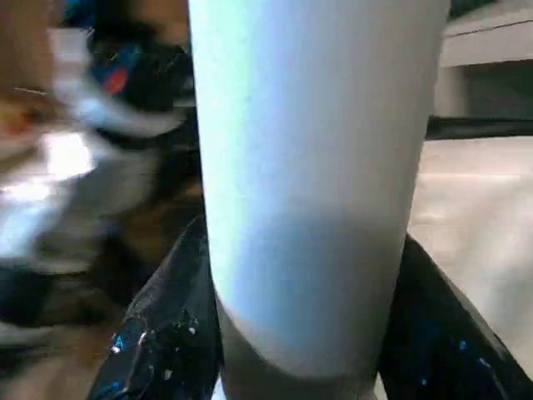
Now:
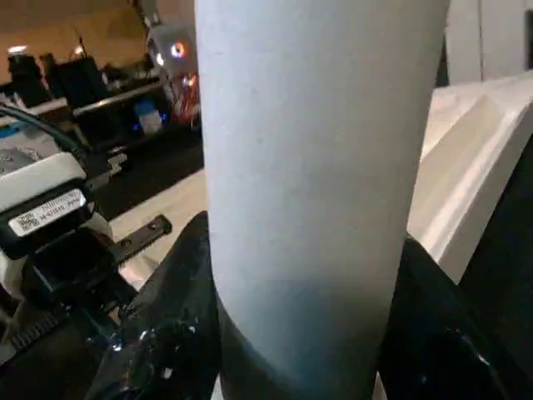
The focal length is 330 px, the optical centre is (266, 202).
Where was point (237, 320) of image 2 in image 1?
moved
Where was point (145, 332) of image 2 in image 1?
on the gripper
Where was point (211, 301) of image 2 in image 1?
on the gripper
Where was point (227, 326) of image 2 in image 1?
on the gripper
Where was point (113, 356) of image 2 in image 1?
on the gripper
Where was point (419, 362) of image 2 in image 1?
on the gripper
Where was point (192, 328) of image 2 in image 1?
on the gripper
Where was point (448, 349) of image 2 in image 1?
on the gripper
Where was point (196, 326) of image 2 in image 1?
on the gripper
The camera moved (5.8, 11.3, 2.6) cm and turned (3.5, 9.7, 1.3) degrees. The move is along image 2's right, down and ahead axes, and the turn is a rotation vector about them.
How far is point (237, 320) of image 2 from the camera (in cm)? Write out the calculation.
Same point in image 1: it moved, so can't triangulate
Depth by eye ≈ 6.7 cm
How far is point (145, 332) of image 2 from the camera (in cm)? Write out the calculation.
Same point in image 1: it moves with the camera, so can't triangulate
Depth by eye ≈ 5.7 cm
